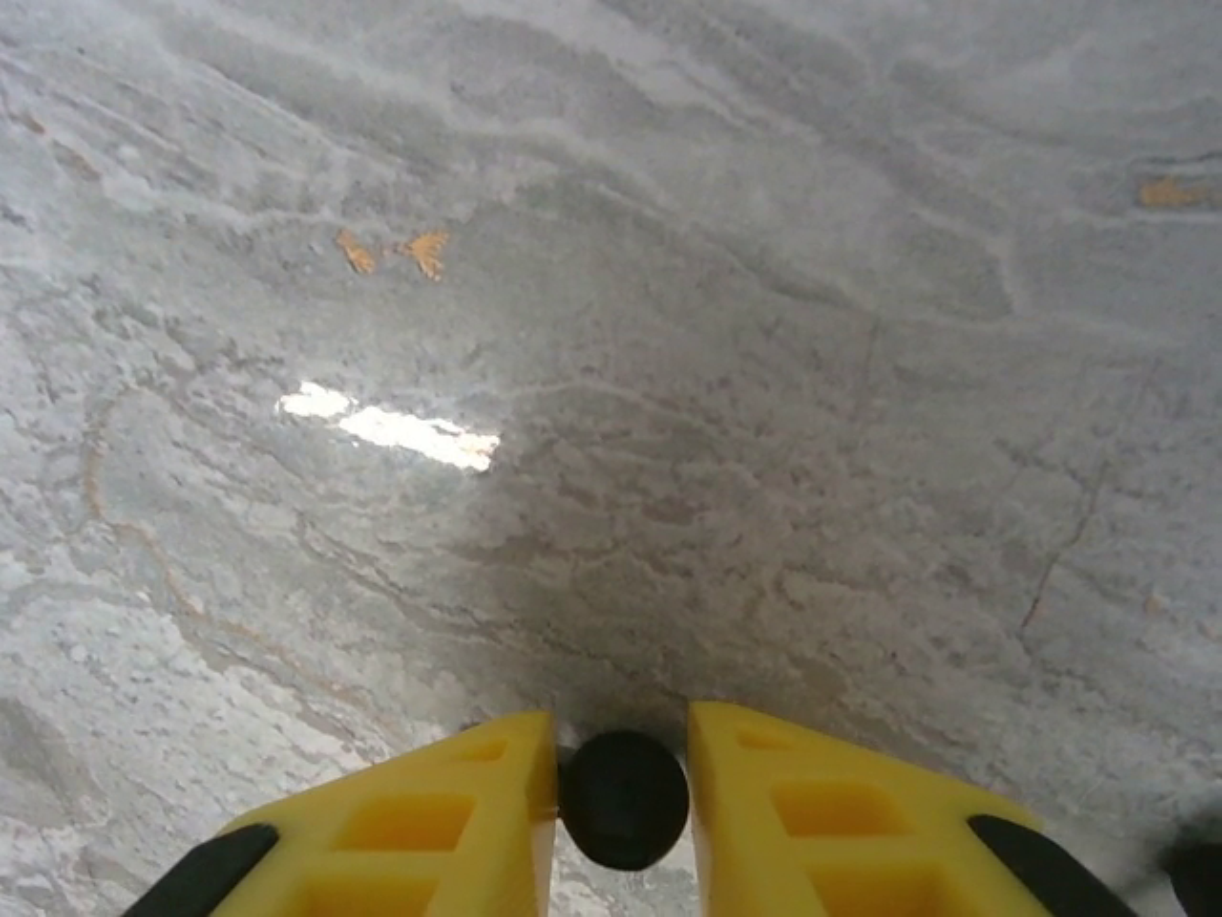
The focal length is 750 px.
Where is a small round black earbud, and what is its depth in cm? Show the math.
Position in the image: (623, 799)
Endpoints: (560, 801), (688, 801)
Size in the image = 688 − 560 = 128 px
Physical size ≈ 1.5 cm
Distance = focal length × physical size ÷ size in the image = 750 × 1.5 ÷ 128 = 8.8 cm
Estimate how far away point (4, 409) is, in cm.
9.2
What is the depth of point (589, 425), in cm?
8.0
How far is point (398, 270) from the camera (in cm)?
7.7
